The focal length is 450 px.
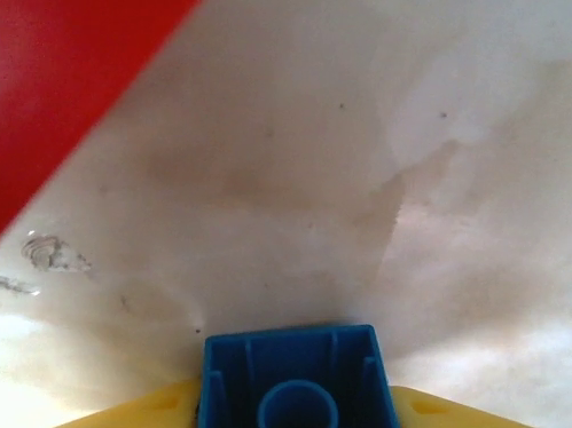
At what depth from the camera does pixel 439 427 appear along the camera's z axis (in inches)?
2.67

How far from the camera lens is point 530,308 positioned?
3.84 inches

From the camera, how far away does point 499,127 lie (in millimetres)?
67

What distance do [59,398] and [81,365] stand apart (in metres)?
0.01

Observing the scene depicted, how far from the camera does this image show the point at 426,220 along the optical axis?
0.07 m

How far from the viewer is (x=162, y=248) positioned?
6.8cm

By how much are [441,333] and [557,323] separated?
3.1cm

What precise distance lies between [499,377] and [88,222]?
0.348 feet

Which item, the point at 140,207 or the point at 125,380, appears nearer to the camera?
the point at 140,207

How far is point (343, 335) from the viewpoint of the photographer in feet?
0.27

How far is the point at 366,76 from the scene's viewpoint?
0.06 meters

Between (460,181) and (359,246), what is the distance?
0.063ft

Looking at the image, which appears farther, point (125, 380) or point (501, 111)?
point (125, 380)

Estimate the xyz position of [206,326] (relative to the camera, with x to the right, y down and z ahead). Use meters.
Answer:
(-0.014, 0.020, 0.081)

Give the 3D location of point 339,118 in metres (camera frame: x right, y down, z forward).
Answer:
(0.007, -0.013, 0.061)

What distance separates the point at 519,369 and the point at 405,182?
0.08 m

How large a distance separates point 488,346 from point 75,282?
0.09 metres

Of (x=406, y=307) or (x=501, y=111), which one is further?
(x=406, y=307)

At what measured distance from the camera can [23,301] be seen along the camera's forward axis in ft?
0.23

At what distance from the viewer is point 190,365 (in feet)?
0.28

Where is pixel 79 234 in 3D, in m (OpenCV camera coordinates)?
(-0.029, 0.003, 0.064)
